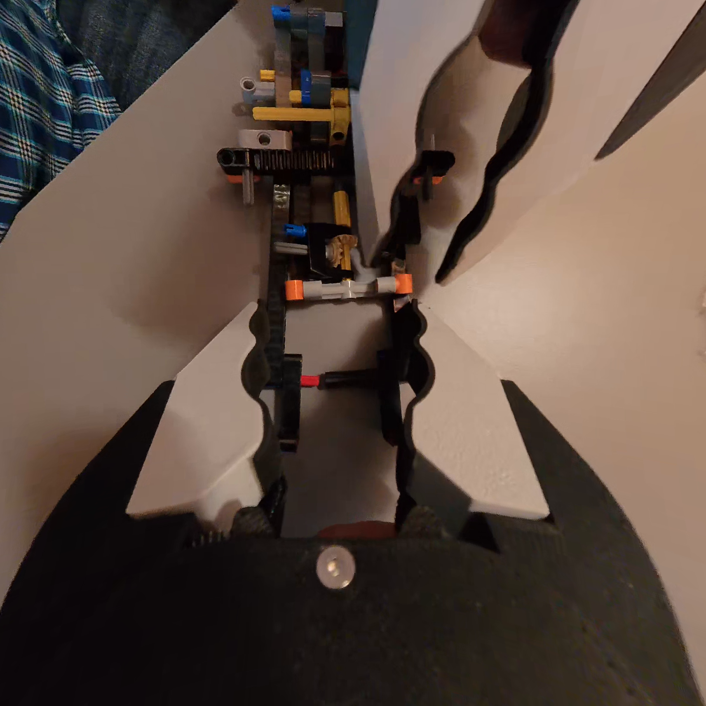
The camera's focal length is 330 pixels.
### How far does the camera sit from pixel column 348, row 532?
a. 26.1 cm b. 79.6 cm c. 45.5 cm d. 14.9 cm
d

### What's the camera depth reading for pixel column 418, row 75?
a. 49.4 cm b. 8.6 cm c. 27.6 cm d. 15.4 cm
b

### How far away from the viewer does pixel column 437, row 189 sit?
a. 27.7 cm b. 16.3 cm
b

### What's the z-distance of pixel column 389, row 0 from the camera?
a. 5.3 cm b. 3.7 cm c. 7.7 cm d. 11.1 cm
c

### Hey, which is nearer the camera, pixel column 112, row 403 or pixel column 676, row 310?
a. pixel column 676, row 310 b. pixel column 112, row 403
b

